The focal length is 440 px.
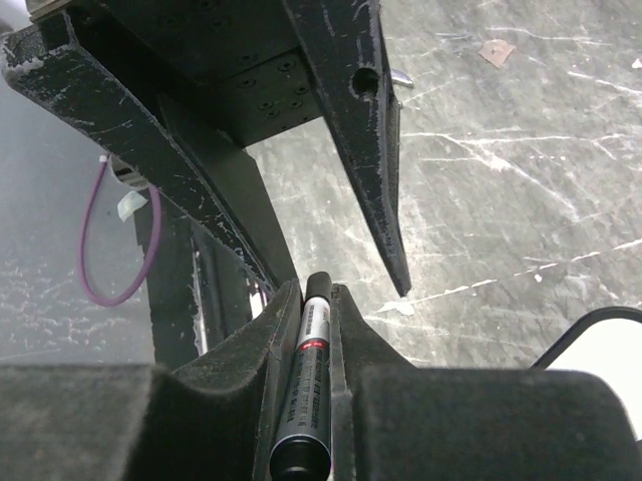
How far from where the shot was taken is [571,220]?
16.20 inches

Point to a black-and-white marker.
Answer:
(311, 351)

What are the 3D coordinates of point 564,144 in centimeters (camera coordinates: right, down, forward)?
(24.8, -9.8, 43.4)

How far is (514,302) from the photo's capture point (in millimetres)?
400

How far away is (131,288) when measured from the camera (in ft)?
1.523

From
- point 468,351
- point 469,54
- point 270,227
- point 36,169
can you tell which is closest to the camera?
point 270,227

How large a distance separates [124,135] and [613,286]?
42.5cm

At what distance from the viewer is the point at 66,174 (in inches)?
20.85

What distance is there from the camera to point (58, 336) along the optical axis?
0.470 m

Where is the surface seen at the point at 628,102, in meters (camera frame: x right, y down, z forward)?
(0.316, -0.142, 0.434)

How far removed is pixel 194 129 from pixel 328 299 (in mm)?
66

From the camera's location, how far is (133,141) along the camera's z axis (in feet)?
0.396

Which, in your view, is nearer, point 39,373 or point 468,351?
point 39,373

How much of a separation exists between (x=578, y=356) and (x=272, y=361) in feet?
0.707

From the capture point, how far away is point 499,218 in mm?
424

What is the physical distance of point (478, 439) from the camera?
3.1cm

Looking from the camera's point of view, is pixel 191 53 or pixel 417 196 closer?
pixel 191 53

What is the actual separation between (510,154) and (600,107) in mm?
107
